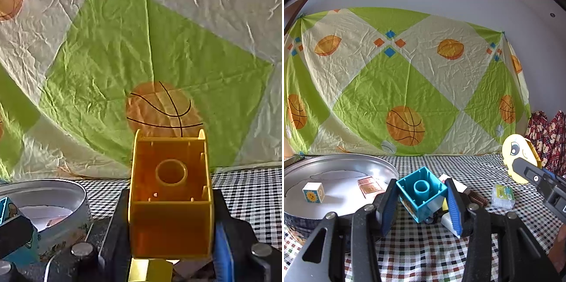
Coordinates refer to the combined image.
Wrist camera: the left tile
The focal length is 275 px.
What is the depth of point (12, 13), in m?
0.585
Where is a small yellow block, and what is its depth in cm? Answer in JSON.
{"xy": [150, 271], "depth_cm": 20.9}
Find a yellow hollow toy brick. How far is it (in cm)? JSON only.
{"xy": [170, 212], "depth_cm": 9.6}
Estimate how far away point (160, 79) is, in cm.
53.8
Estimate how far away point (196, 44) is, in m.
0.516
